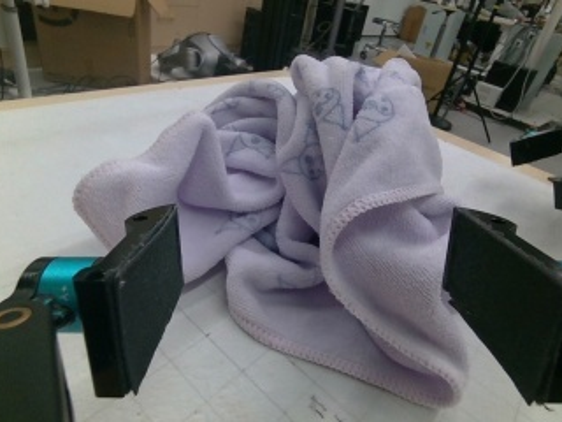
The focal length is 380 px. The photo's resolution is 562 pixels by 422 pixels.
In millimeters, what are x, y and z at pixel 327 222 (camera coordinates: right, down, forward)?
(19, 5, 153)

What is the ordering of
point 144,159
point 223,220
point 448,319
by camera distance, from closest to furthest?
point 448,319
point 144,159
point 223,220

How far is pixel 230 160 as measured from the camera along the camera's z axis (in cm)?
21.3

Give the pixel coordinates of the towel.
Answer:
(317,203)

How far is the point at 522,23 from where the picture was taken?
9.164 ft

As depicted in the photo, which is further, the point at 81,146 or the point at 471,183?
the point at 471,183

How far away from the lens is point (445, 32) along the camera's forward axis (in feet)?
10.98

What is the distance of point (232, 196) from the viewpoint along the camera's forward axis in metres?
0.20

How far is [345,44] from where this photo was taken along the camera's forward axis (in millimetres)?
3689

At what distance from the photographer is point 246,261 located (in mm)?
192

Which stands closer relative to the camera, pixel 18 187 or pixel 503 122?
pixel 18 187

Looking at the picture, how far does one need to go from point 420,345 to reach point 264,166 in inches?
4.53

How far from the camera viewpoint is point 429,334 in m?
0.15

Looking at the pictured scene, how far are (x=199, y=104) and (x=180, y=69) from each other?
2149mm

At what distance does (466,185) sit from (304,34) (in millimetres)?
3447

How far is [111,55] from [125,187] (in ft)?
7.09

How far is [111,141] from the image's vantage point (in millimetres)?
307

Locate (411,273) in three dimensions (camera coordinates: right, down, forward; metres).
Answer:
(0.051, 0.024, 0.149)
